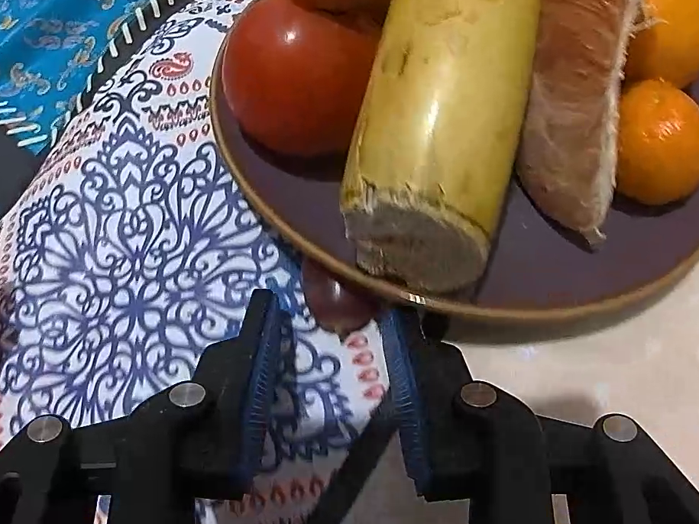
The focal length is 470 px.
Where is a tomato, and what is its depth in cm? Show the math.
Position in the image: (295, 66)
Edges: (269, 148), (314, 11)
Size in the image = sqrt((314 - 269)**2 + (148 - 11)**2) = 144 px
Actual size ~ 3.9 cm
Depth = focal length * actual size / size in the image = 470 * 3.9 / 144 = 12.7 cm
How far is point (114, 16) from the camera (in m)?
0.214
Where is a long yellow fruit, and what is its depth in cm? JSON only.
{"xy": [435, 139], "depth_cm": 8.1}
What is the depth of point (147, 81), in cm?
17.5
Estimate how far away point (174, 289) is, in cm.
13.4
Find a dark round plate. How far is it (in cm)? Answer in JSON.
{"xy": [541, 273], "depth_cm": 10.7}
